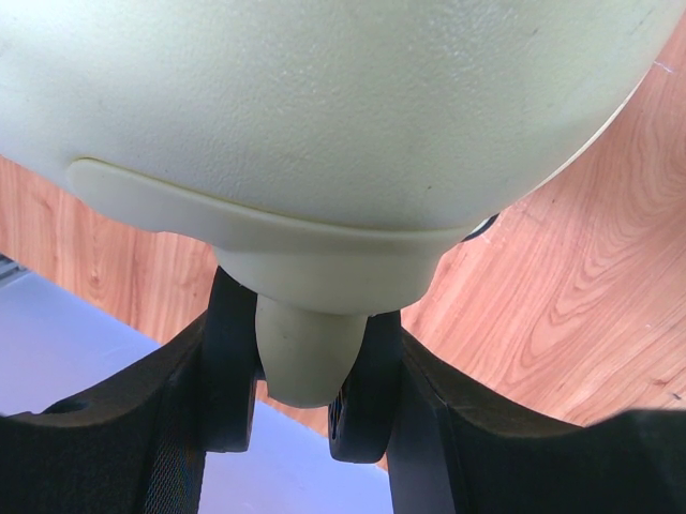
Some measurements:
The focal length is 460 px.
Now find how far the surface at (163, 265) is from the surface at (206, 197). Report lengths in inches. around 15.2 in
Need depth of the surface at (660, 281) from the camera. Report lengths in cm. around 30.1 cm
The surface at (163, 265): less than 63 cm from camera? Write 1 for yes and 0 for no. 1
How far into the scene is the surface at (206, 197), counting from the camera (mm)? around 68 mm
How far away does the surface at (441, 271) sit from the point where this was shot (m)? around 0.342 m
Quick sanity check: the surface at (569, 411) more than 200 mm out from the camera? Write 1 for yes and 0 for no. 1
